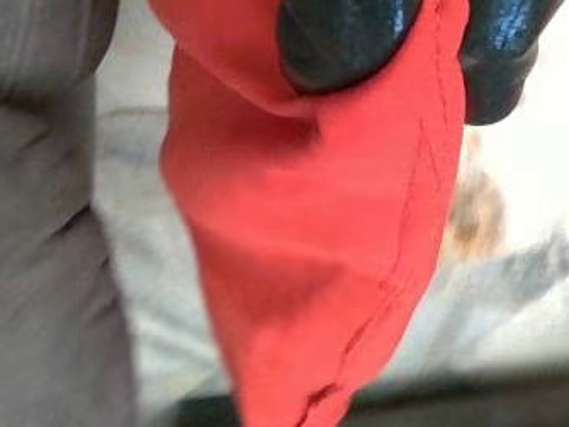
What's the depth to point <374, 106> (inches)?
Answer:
2.7 in
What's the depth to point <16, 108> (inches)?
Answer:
12.1 in
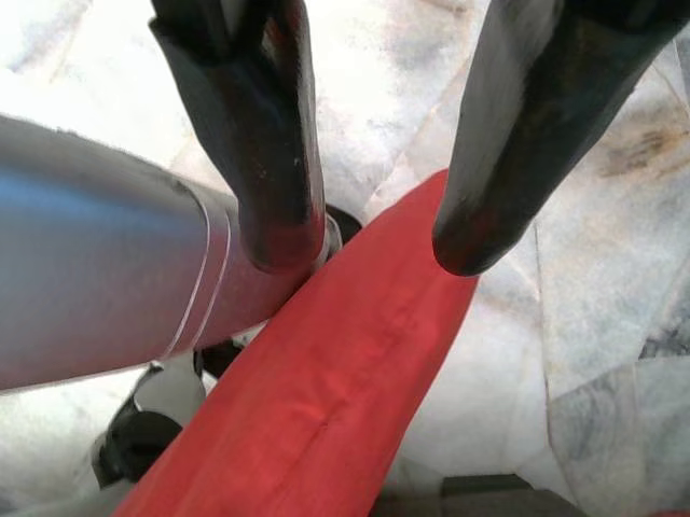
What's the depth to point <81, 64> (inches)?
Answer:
26.7 in
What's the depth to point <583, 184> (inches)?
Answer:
25.8 in
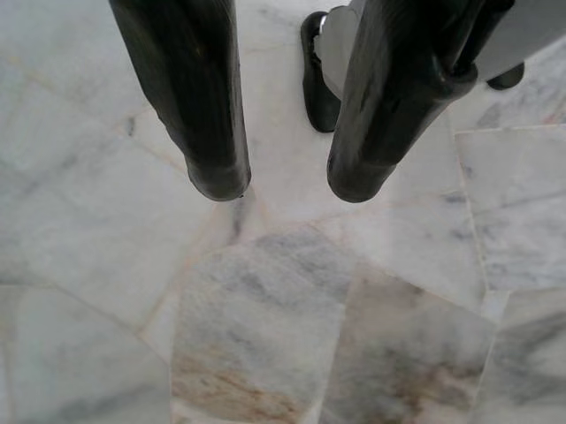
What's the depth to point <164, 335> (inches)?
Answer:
26.1 in
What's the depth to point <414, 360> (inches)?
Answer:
27.4 in
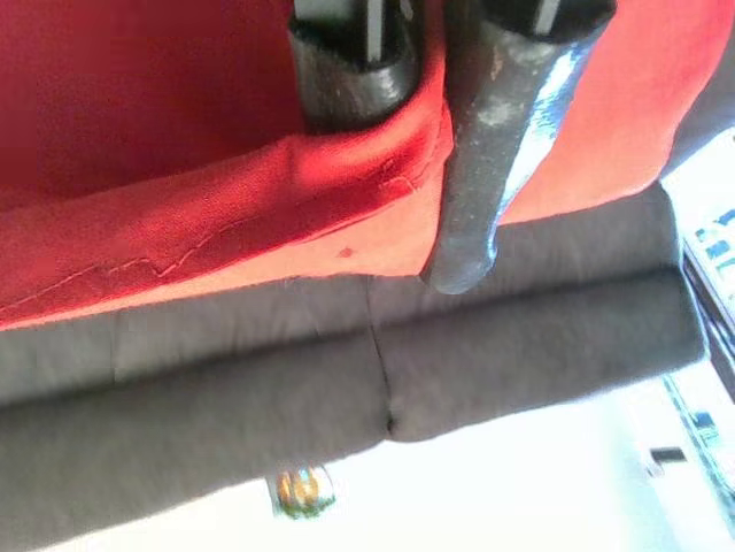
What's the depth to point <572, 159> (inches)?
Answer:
3.9 in
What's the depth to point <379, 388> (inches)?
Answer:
30.8 in
